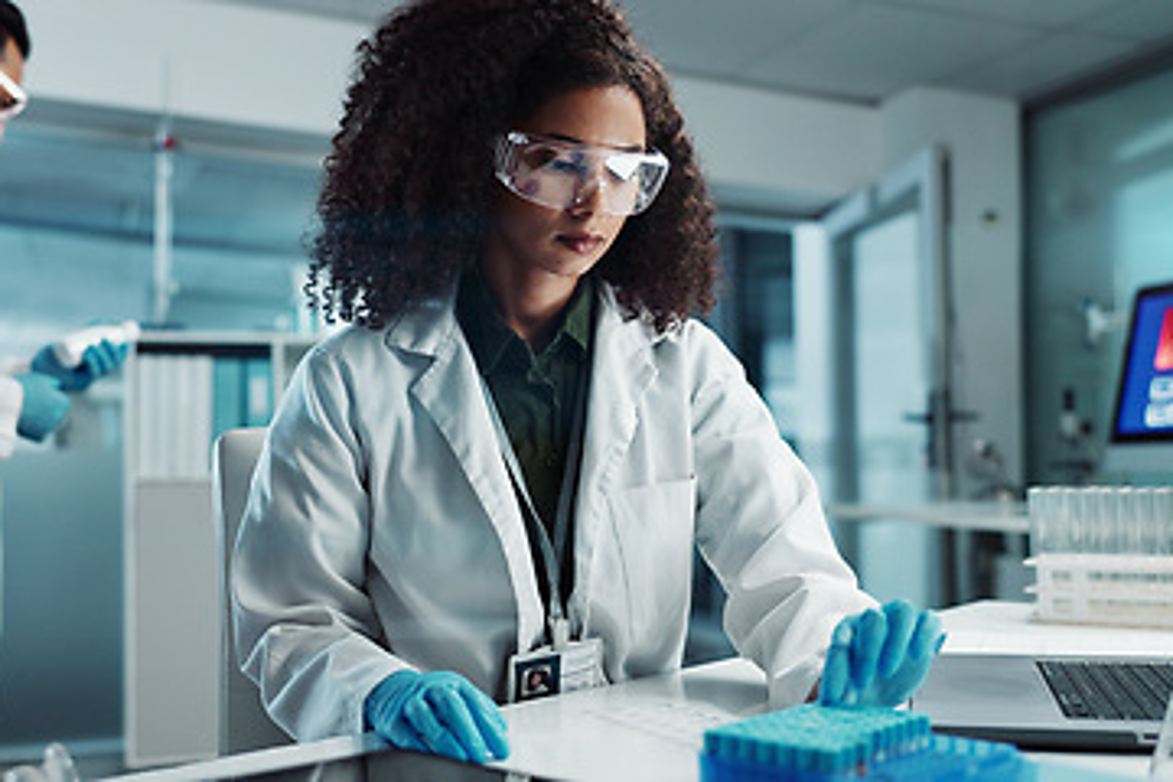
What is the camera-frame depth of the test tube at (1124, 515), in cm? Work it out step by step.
Edge pixels: (1128, 487), (1125, 550)
Physical size across the line of sight ~ 8.4 cm
Size in pixels = sqrt((1128 - 1125)**2 + (550 - 487)**2) = 63 px
Focal length ~ 1160 px
Distance = focal length * physical size / size in pixels = 1160 * 8.4 / 63 = 154.7 cm
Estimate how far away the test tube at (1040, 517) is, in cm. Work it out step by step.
Edge pixels: (1040, 485), (1038, 556)
Physical size across the line of sight ~ 9.5 cm
Size in pixels = sqrt((1040 - 1038)**2 + (556 - 485)**2) = 71 px
Distance = focal length * physical size / size in pixels = 1160 * 9.5 / 71 = 155.2 cm
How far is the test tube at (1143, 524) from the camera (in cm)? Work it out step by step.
Edge pixels: (1148, 488), (1141, 551)
Physical size across the line of sight ~ 8.2 cm
Size in pixels = sqrt((1148 - 1141)**2 + (551 - 488)**2) = 63 px
Distance = focal length * physical size / size in pixels = 1160 * 8.2 / 63 = 151.0 cm
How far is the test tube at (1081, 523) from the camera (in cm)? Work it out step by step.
Edge pixels: (1082, 488), (1085, 551)
Physical size across the line of sight ~ 8.4 cm
Size in pixels = sqrt((1085 - 1082)**2 + (551 - 488)**2) = 63 px
Distance = focal length * physical size / size in pixels = 1160 * 8.4 / 63 = 154.7 cm
